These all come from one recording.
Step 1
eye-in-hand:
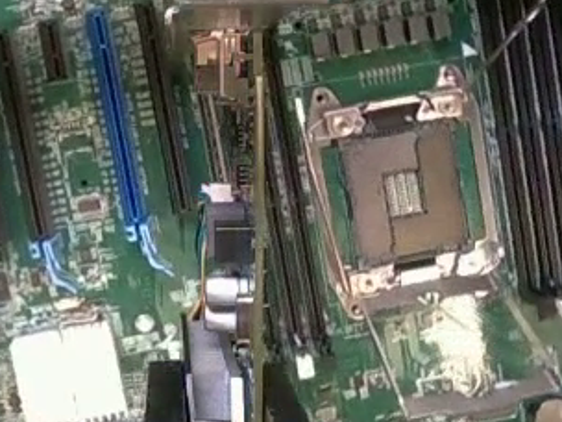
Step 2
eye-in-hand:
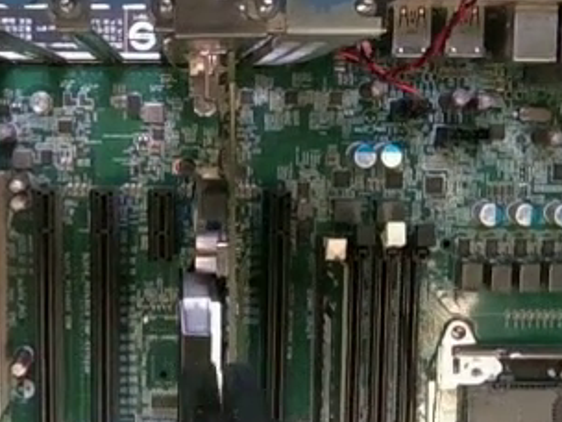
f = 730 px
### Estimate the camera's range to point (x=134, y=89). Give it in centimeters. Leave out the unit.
25.3

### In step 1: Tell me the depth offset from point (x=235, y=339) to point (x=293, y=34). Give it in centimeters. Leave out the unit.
16.5

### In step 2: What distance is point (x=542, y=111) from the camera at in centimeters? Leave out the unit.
27.4

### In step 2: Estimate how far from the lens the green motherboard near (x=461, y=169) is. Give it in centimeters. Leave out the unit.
27.4

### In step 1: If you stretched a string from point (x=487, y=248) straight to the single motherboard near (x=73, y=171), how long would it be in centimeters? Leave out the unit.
18.3

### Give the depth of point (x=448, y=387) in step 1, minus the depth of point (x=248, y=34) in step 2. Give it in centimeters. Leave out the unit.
19.4

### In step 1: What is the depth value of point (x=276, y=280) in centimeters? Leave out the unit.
32.0

